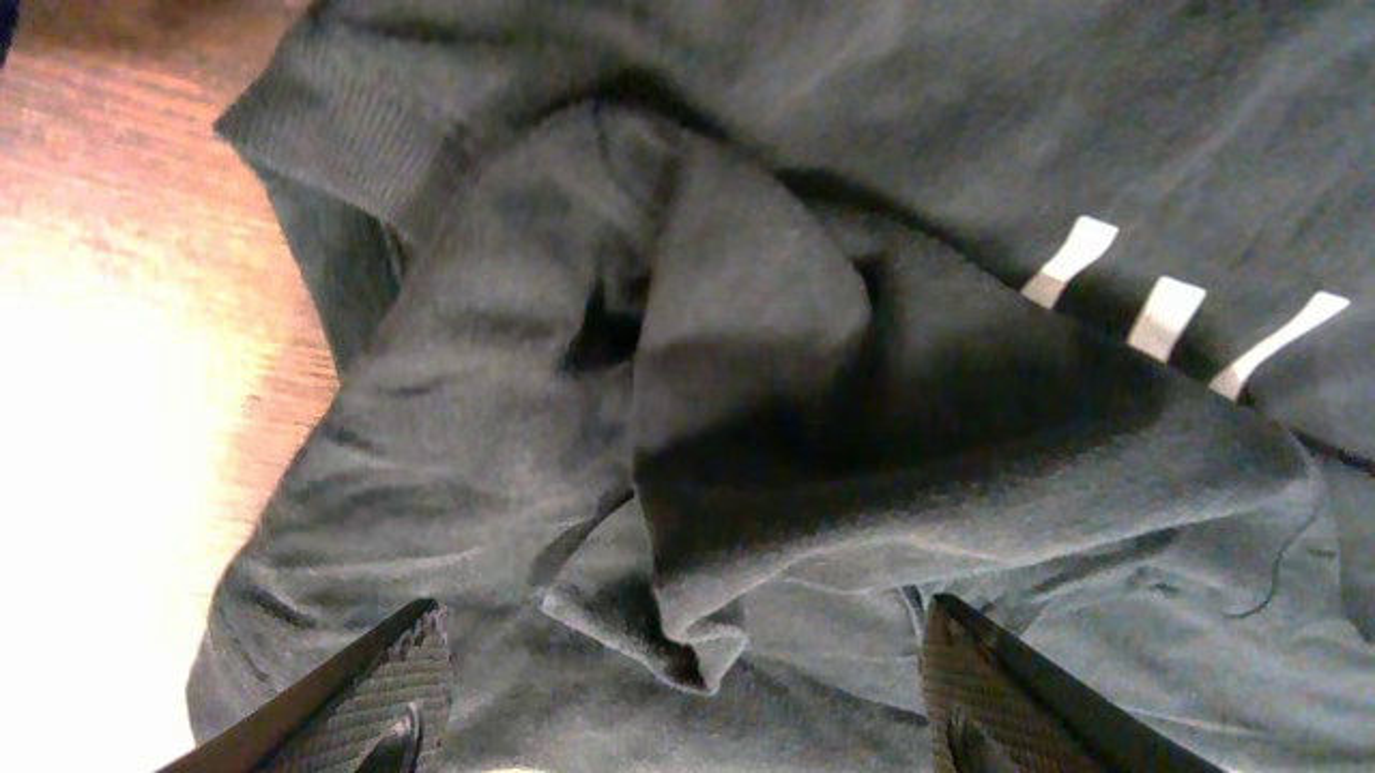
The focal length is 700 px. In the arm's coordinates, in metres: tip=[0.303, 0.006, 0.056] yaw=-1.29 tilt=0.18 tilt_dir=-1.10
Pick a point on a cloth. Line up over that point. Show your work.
Cloth: pixel (613, 475)
Where the gripper would land: (640, 454)
Gap right in the picture ≈ -0.006 m
Gap up in the picture ≈ -0.004 m
Picture right, in the arm's axes = (cos(yaw), sin(yaw)) = (cos(-1.29), sin(-1.29)) = (0.277, -0.961)
Picture up, in the arm's axes = (-sin(yaw), cos(yaw)) = (0.961, 0.277)
Move = gap right × picture right + gap up × picture up = -0.006 × (0.277, -0.961) + (-0.004) × (0.961, 0.277) = (-0.006, 0.005) m
Goal = tip + move = (0.303, 0.006) + (-0.006, 0.005) = (0.297, 0.011) m
Length of the move = √((-0.006)² + 0.005²) = 0.008 m
Lined up to begin with (within 0.02 m)? 0.008 < 0.02, so yes
